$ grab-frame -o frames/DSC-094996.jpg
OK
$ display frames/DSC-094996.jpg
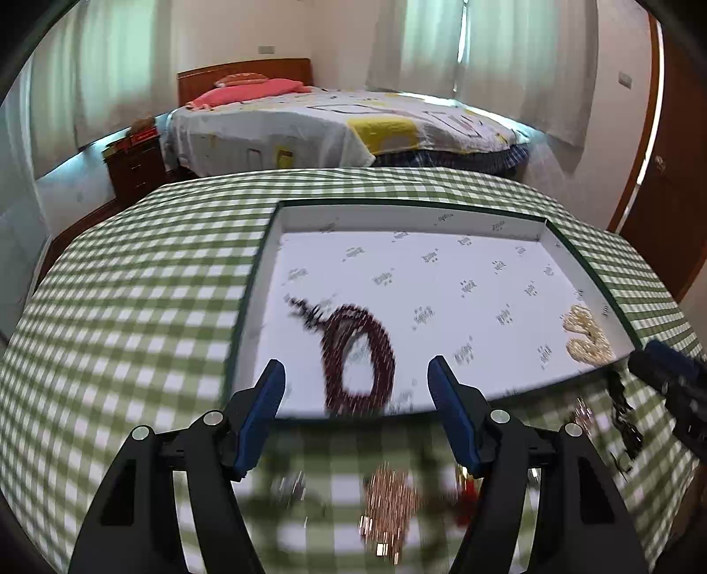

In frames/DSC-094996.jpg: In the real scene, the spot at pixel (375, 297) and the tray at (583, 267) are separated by 24 centimeters, point to point.
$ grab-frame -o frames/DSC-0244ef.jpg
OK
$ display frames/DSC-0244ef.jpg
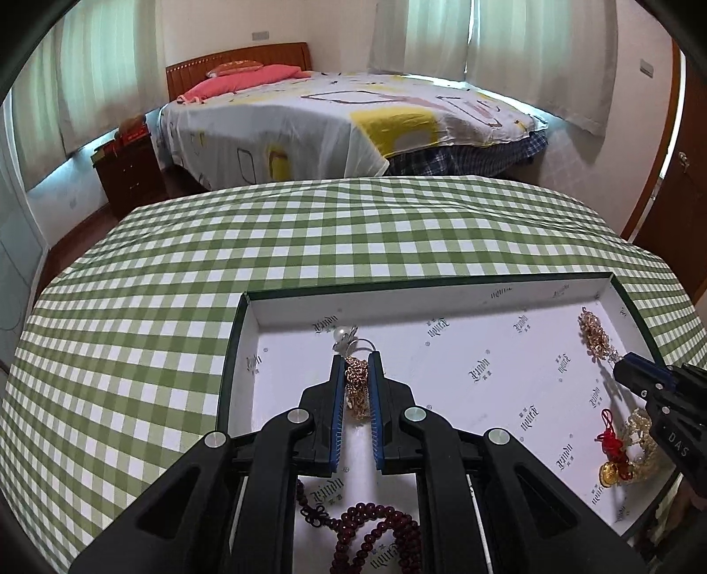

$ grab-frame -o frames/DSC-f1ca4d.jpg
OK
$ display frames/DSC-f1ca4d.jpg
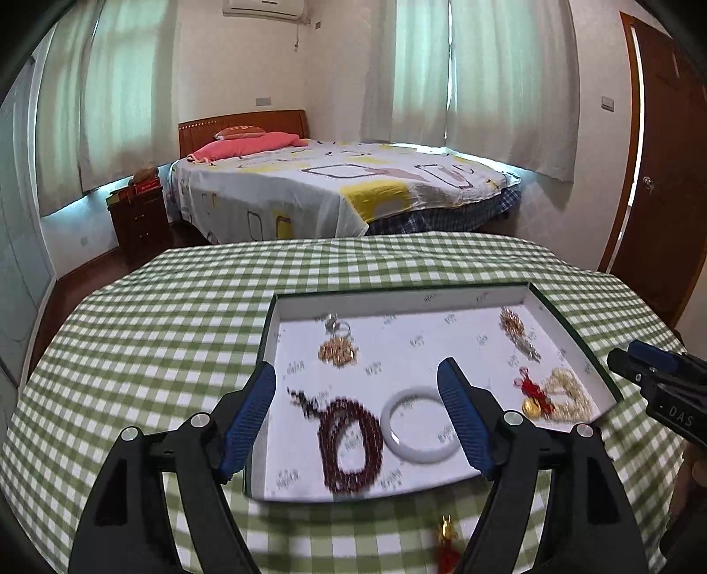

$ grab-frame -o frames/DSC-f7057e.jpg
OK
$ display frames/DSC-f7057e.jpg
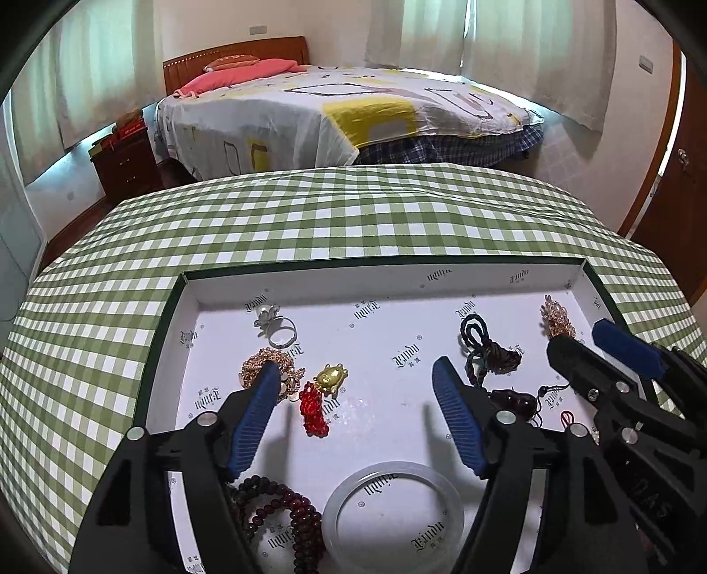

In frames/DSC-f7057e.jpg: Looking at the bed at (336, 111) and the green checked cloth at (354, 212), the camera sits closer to the green checked cloth.
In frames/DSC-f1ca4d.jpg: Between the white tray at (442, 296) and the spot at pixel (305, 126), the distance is 290 centimeters.
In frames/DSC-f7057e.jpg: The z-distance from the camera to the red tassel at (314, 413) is 13 centimeters.
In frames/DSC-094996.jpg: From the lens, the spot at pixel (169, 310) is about 19 centimeters away.
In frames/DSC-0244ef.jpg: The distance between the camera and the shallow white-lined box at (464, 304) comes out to 18 centimeters.
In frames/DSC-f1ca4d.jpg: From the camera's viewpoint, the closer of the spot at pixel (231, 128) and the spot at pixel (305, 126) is the spot at pixel (231, 128).
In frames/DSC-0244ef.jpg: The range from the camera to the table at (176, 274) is 22 centimeters.
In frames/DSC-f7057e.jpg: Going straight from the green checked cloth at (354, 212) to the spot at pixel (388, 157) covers 30 centimeters.
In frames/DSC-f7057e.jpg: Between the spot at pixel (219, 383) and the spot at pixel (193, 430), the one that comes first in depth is the spot at pixel (193, 430).
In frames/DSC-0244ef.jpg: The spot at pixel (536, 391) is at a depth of 15 centimeters.
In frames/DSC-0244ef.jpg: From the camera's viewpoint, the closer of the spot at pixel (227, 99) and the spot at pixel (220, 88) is the spot at pixel (227, 99).
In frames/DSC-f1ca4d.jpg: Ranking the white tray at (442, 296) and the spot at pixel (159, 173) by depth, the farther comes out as the spot at pixel (159, 173).
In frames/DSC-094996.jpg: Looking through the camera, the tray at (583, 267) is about 23 centimeters away.
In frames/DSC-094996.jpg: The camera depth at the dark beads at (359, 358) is 17 centimeters.
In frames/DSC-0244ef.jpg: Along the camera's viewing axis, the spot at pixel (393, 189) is 35 centimeters out.
